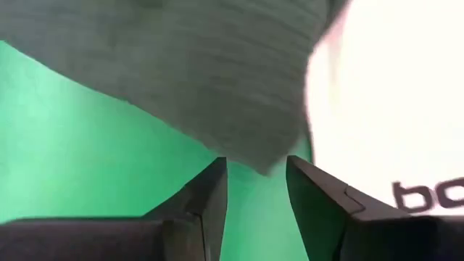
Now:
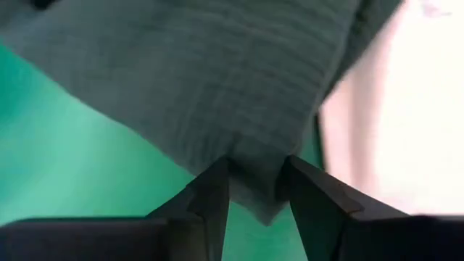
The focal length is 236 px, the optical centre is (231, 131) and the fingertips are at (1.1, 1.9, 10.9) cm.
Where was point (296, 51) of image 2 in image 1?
[287, 23]
